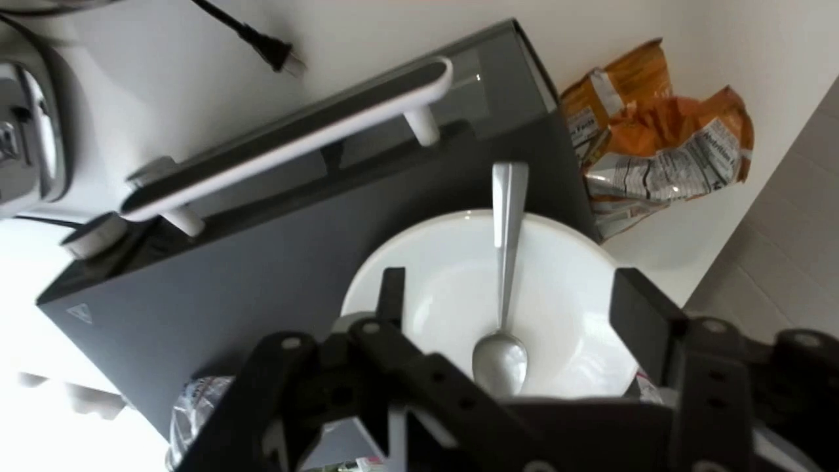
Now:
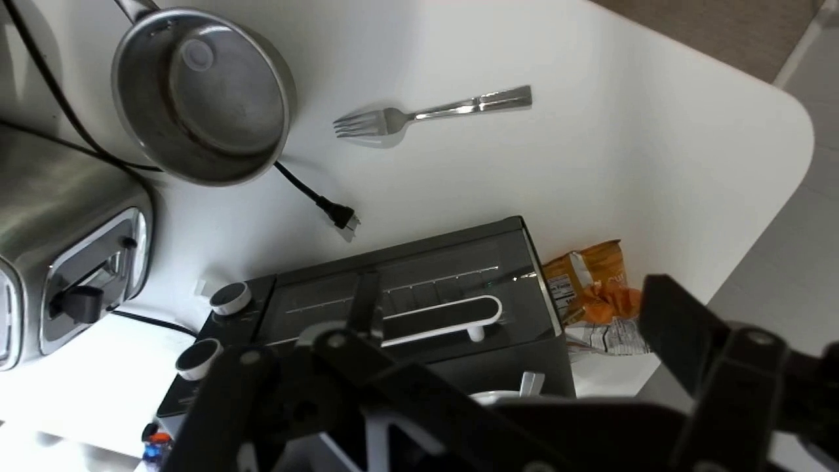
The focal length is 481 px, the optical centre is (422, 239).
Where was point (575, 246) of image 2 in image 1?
[598, 62]
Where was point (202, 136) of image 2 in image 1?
out of view
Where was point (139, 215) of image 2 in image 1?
[26, 76]
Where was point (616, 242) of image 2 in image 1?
[656, 44]
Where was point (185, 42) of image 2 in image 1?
out of view
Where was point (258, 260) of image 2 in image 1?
[196, 137]
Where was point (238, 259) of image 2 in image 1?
[173, 139]
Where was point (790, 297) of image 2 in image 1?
out of view
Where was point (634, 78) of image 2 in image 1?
out of view
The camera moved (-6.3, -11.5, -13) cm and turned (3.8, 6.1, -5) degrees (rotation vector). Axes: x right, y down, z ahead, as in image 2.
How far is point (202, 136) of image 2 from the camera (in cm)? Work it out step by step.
Match in image 1: out of view, so can't triangulate
Depth by eye ≈ 50.5 cm
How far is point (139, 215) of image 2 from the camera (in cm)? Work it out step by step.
Match in image 1: (26, 76)
Lens distortion: small
Without the rotation = (26, 76) rotated by (-3.8, -6.1, 5) degrees = (-41, 58)
Parallax in x = -41 − 139 = -180 px
Pixels from centre = -41 − 422 = -463 px
Depth = (focal length × move right − pixels from centre × move ahead) / parallax = (481 × (-6.3) − (-463) × (-13)) / (-180) = (-3030.3 − 6019) / (-180) = -9049.3 / (-180) = 50.3 cm
